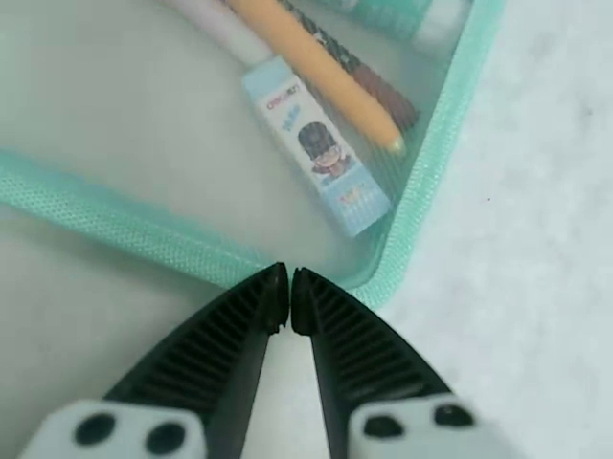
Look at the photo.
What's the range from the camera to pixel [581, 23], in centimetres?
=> 17.1 centimetres
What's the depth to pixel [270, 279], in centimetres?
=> 12.4 centimetres
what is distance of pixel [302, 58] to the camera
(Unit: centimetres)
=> 15.1 centimetres
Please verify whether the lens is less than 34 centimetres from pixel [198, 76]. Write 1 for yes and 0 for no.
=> 1
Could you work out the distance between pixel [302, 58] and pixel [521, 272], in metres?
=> 0.109 metres
